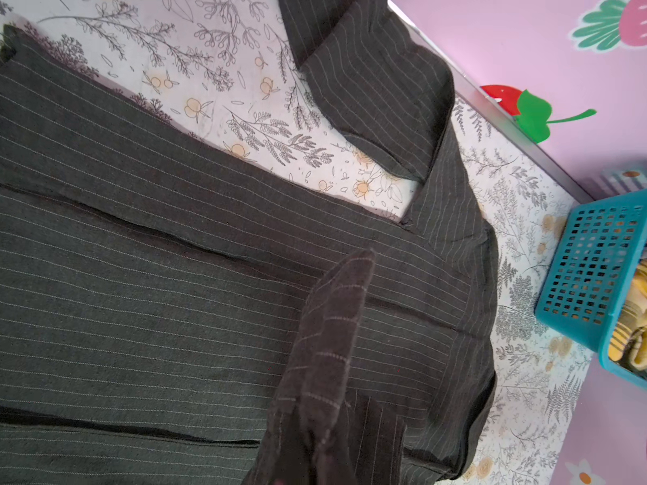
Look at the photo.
Guess how far the charcoal pinstripe shirt @ (147, 273) is from the lens. -> 223 mm
The spot at pixel (456, 462): less than 800 mm from camera? True or false? -> True
What's the camera's distance to the table @ (256, 105)? -> 253 mm
Estimate how far from the lens the spot at pixel (202, 355) is. -> 250 mm
What depth does the camera see the spot at pixel (260, 380) at? -> 277 mm
